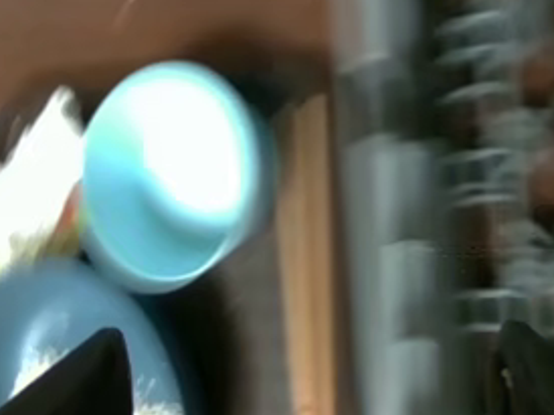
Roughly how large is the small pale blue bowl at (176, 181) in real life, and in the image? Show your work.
Real span: about 12.3 cm
Opposite edges: (176, 61), (176, 288)
Apparent span = 288 - 61 = 227 px
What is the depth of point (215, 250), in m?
0.368
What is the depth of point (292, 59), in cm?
38.6
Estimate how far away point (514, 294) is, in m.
0.311
